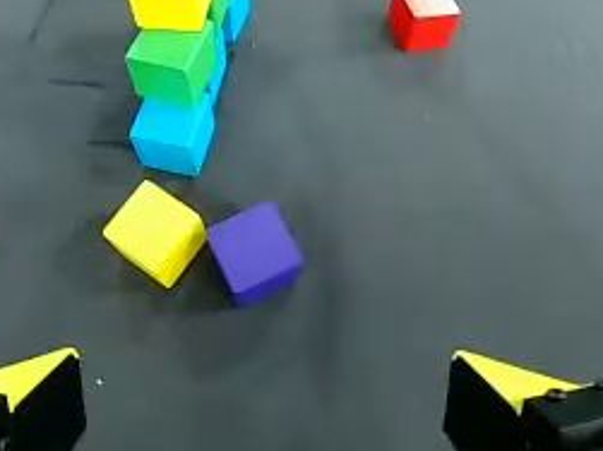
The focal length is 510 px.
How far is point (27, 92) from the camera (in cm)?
27.2
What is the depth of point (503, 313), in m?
0.212
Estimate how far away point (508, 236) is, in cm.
23.0
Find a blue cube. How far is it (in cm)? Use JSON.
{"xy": [174, 137], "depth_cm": 22.3}
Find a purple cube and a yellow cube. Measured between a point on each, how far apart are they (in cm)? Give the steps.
Purple cube: at (258, 257), depth ~ 19.8 cm
Yellow cube: at (157, 233), depth ~ 20.3 cm
Offset across the image ~ 4.2 cm
Depth offset = 20.3 - 19.8 = 0.5 cm
Distance = sqrt(offset across the image**2 + depth offset**2) = sqrt(4.2**2 + 0.5**2) = 4.2 cm
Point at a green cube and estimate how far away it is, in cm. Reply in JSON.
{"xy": [169, 61], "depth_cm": 20.5}
